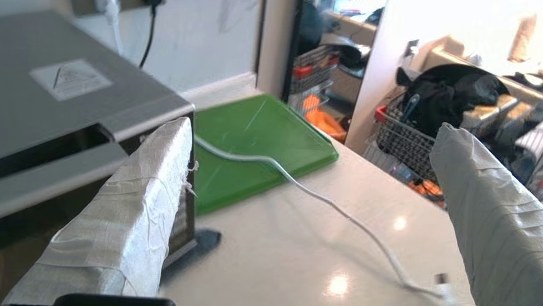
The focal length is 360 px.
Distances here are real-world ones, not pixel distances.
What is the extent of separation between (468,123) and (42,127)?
105.6 centimetres

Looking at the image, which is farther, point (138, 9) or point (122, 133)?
point (138, 9)

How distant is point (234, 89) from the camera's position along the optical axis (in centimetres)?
90.7

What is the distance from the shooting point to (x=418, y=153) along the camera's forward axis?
44.47 inches

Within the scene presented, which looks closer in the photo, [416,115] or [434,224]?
[434,224]

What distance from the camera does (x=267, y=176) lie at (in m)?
0.71

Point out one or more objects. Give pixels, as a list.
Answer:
- loose white cable [323,195]

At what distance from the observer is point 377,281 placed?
1.946 feet

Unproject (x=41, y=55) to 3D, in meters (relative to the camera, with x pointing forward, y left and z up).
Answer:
(0.447, 0.287, 0.122)

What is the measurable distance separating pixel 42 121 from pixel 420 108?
3.409ft

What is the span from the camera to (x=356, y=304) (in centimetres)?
55.7

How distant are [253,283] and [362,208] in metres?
0.27

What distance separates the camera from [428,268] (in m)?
0.62

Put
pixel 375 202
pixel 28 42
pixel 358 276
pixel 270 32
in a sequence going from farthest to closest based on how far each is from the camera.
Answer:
pixel 270 32 → pixel 375 202 → pixel 358 276 → pixel 28 42

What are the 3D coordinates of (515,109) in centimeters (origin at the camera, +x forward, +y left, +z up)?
(103.1, -72.7, 12.8)

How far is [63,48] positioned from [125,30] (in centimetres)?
20.1

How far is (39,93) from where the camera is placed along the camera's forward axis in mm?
382

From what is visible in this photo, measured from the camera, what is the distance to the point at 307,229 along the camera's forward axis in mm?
663
